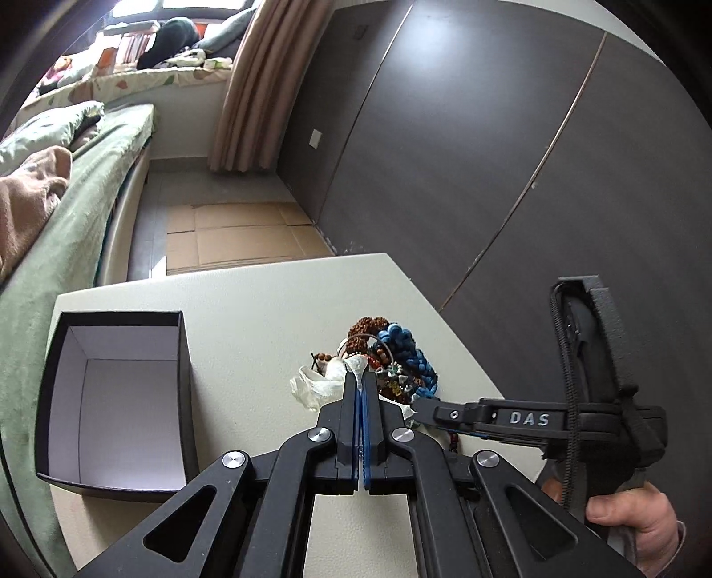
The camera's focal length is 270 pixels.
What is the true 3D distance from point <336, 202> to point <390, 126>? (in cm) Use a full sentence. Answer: The direct distance between point <336, 202> and point <390, 126> works out to 40.3 cm.
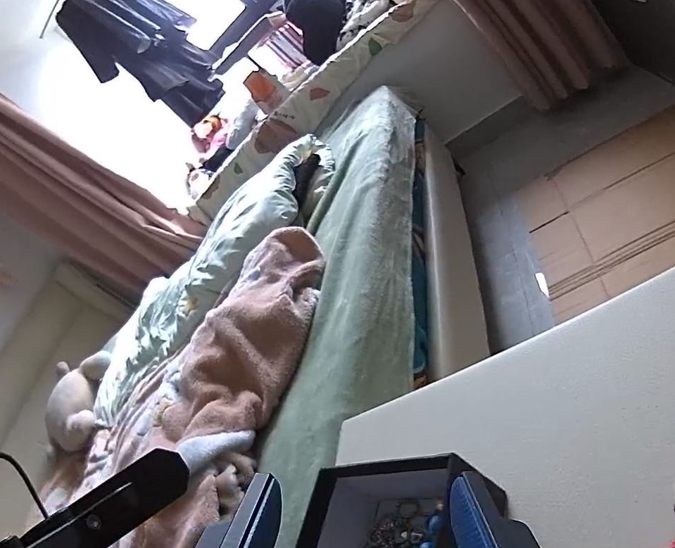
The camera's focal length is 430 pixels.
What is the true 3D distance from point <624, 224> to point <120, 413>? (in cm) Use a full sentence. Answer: The direct distance between point <624, 224> and point <120, 413> works out to 142.9 cm.
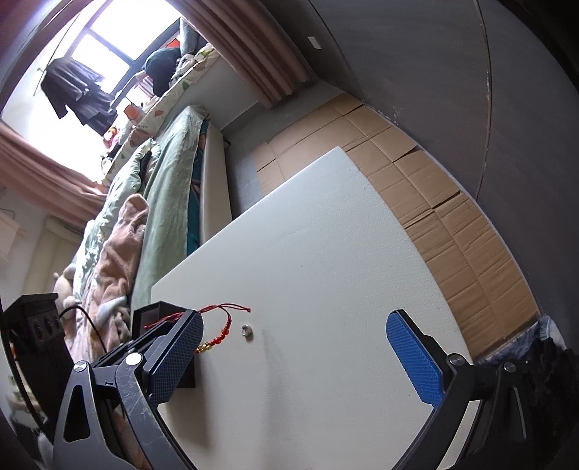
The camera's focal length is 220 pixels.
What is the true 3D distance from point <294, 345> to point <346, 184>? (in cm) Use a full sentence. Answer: The direct distance between point <294, 345> and point <346, 184> works out to 17.5 cm.
